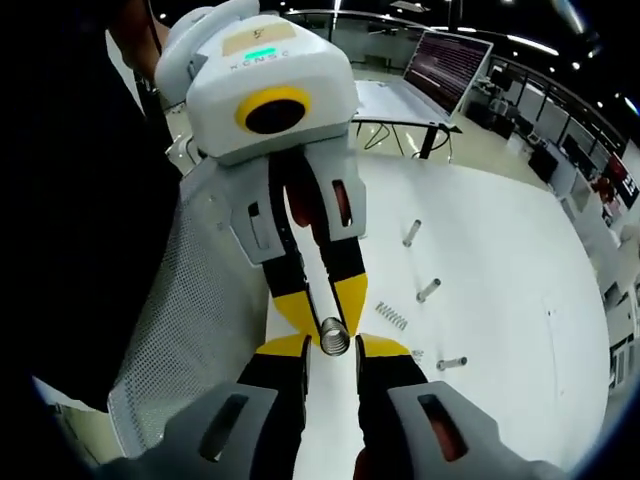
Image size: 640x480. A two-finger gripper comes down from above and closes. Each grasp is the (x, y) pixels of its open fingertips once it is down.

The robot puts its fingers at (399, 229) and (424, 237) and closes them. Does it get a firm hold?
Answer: Yes

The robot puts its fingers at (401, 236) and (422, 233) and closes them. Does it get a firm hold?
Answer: Yes

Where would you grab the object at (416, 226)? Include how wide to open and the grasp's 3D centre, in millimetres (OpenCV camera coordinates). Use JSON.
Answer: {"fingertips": [[405, 220], [418, 248]], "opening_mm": 58, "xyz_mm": [138, -17, 331]}

